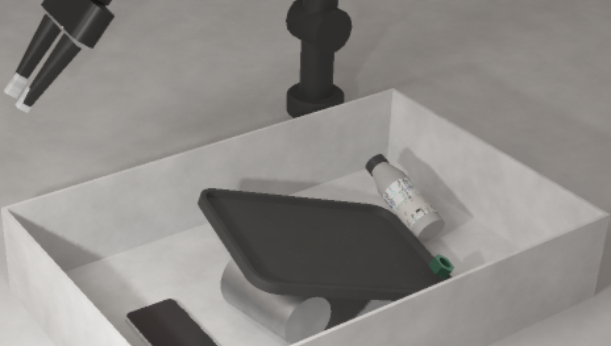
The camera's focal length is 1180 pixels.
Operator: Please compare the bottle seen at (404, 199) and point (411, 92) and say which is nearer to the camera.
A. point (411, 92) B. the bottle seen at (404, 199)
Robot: B.
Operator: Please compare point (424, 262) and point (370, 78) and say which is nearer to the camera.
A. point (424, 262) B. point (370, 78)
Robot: A.
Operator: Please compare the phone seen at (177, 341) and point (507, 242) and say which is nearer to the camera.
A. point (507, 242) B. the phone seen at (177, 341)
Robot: B.
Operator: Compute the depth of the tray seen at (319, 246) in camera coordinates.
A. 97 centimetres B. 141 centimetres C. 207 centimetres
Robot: B.
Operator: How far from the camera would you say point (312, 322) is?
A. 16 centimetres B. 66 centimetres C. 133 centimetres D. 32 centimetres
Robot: C.
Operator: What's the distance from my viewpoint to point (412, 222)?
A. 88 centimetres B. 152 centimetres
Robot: B.
